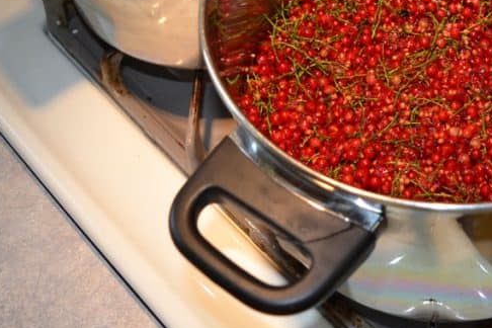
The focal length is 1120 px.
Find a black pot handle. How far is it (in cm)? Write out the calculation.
Location: (272, 219)
Edge pixels: (183, 187), (346, 276)
Size in pixels = sqrt((346 - 183)^2 + (276 - 187)^2) = 186 px
Actual size ≈ 9.2 cm
Depth = focal length * actual size / size in pixels = 1120 * 9.2 / 186 = 55.4 cm
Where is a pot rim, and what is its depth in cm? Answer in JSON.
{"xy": [365, 195], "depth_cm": 53.5}
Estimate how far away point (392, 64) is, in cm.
72.5
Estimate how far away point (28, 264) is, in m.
0.73
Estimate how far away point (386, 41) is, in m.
0.74
